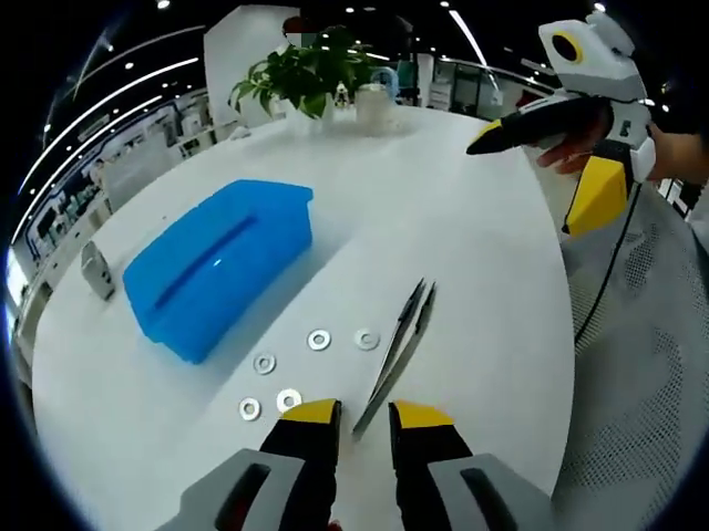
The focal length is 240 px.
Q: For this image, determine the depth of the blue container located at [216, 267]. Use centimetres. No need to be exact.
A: 13 centimetres
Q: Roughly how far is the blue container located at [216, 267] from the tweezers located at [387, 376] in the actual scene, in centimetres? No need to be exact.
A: 13 centimetres
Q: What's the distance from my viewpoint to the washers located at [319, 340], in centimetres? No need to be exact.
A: 15 centimetres
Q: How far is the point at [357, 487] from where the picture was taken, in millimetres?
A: 92 millimetres
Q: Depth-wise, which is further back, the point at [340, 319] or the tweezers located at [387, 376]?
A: the point at [340, 319]
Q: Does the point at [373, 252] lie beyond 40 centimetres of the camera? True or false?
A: false
